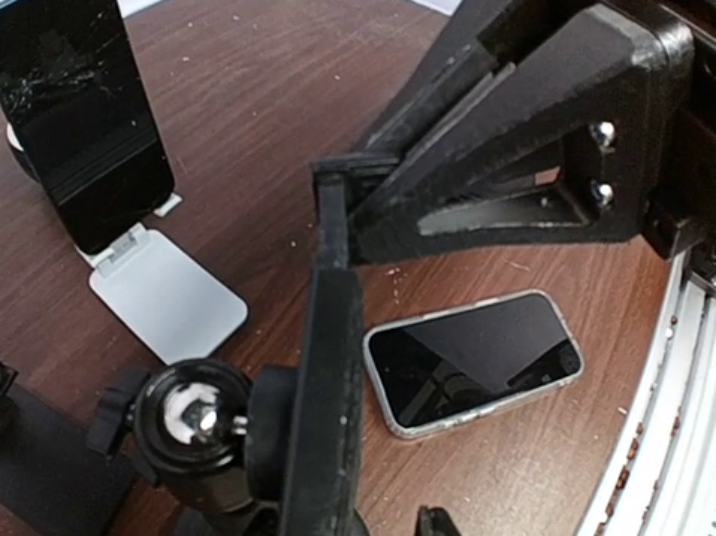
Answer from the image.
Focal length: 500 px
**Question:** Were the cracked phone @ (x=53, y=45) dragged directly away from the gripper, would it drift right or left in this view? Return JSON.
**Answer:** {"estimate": "left"}

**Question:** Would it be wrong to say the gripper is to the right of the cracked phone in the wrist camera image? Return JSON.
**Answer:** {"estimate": "no"}

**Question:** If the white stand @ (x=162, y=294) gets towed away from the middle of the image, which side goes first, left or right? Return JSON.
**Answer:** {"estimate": "left"}

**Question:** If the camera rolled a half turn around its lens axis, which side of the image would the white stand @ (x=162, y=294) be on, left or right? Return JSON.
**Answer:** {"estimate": "right"}

